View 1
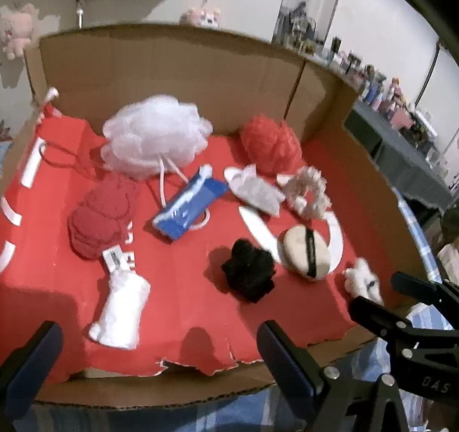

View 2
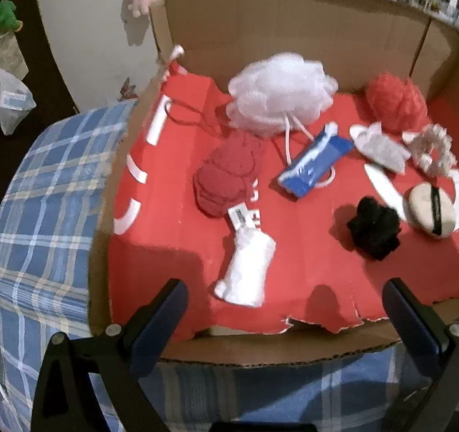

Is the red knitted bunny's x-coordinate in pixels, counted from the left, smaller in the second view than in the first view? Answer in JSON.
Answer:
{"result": "no"}
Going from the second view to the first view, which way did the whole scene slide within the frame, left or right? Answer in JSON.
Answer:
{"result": "left"}
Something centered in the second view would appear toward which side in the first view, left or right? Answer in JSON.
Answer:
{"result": "left"}
